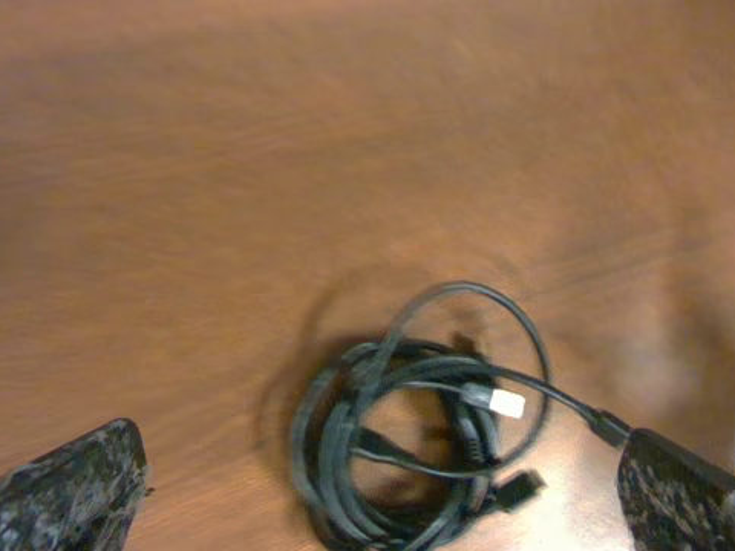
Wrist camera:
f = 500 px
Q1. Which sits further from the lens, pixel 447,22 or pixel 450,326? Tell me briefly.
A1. Pixel 447,22 is further away.

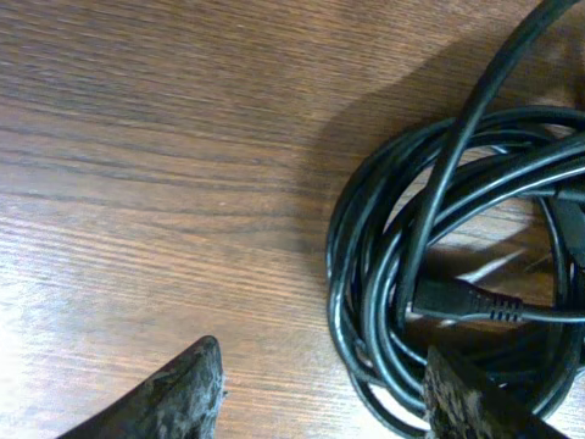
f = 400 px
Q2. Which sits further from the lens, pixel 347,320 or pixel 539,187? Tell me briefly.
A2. Pixel 347,320 is further away.

